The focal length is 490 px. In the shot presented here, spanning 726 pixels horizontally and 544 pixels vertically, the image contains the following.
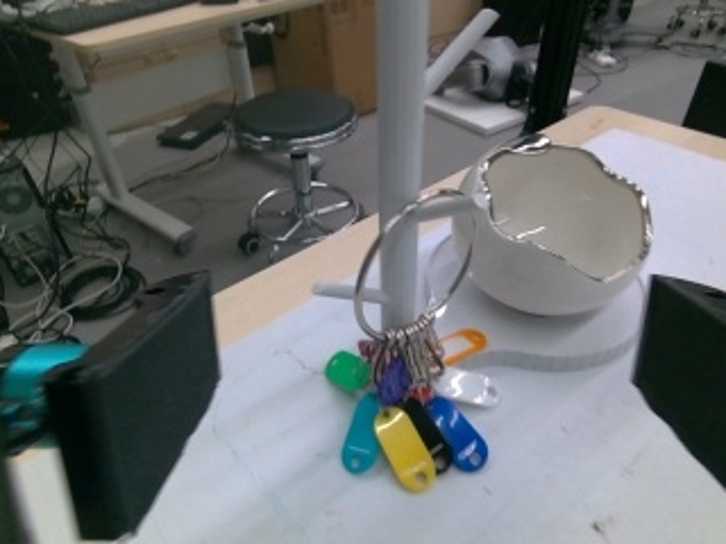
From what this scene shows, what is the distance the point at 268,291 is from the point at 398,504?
218 mm

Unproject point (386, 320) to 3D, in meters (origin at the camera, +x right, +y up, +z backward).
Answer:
(0.014, -0.028, -0.280)

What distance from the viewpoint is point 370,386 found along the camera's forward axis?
1.002 ft

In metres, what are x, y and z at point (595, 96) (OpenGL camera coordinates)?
(1.186, 0.897, -2.459)

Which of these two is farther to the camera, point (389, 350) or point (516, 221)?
point (516, 221)

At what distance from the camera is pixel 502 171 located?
0.338m

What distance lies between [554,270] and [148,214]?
152.0 centimetres

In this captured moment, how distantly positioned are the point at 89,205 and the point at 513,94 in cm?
184.6

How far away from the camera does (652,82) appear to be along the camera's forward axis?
8.674 feet

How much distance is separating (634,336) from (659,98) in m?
2.639

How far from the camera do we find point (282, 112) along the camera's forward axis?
120.9 centimetres

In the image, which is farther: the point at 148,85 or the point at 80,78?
the point at 148,85

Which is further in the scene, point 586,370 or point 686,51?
point 686,51

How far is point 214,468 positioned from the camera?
280 millimetres

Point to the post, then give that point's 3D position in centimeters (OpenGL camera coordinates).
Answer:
(402, 134), at (1.7, 5.8, -20.7)

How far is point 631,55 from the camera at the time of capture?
3.049 m

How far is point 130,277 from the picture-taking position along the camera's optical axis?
141.3cm

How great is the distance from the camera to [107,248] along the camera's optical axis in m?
1.521
